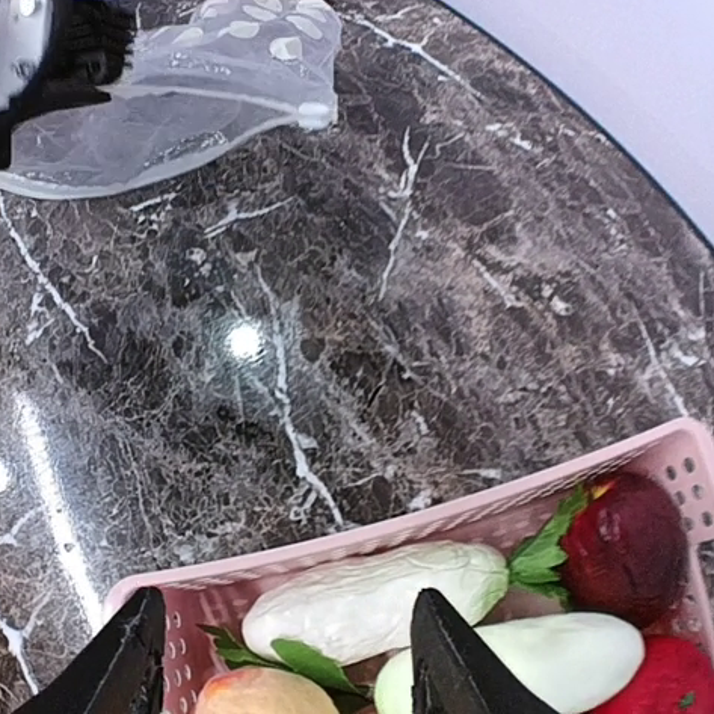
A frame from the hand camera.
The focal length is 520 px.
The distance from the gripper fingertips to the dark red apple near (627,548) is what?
Around 18.9 cm to the dark red apple near (627,548).
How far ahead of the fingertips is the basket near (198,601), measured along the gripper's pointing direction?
11.3 cm more.
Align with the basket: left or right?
Going by the photo, left.
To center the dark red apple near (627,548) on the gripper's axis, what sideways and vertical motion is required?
Aligning the claw with the dark red apple near (627,548) in the gripper's own frame takes 15.7 cm to the right and 7.7 cm down.
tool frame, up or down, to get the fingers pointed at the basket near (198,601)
For pointing at the basket near (198,601), the required vertical shift in the gripper's own frame is down.
